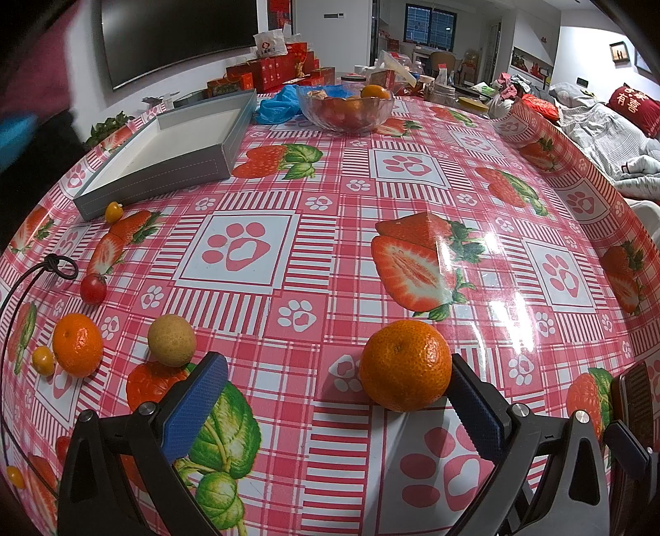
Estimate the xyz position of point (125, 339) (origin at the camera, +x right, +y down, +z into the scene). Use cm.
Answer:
(-11.8, 3.6, 10.7)

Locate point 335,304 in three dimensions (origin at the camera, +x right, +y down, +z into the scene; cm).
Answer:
(0.1, 1.4, 12.6)

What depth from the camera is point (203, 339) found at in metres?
0.11

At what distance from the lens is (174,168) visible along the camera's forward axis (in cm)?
17.4

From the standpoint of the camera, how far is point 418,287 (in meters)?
0.13

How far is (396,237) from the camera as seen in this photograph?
0.510 feet

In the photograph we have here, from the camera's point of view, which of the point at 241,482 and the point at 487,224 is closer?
the point at 241,482

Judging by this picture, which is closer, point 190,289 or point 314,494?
point 314,494

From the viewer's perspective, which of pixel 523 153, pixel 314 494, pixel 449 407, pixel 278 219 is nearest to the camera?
pixel 314 494

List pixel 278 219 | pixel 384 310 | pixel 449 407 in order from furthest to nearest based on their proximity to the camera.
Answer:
pixel 278 219 > pixel 384 310 > pixel 449 407

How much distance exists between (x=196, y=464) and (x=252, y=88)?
1943mm

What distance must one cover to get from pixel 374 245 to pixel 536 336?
114mm

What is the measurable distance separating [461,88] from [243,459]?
101.0cm

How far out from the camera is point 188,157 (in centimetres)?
17.0

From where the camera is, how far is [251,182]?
7.66 inches

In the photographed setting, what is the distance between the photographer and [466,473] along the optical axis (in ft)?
0.24

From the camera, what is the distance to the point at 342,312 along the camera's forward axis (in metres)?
0.12

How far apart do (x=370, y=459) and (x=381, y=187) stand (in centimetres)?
17.9

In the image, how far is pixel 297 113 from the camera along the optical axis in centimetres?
29.8

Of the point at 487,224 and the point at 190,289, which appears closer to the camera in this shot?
the point at 190,289

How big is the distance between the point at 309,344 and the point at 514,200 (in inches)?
9.02

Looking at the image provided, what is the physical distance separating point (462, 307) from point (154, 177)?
0.826 feet

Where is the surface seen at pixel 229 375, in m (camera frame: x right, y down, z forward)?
(-0.046, 0.044, 0.102)
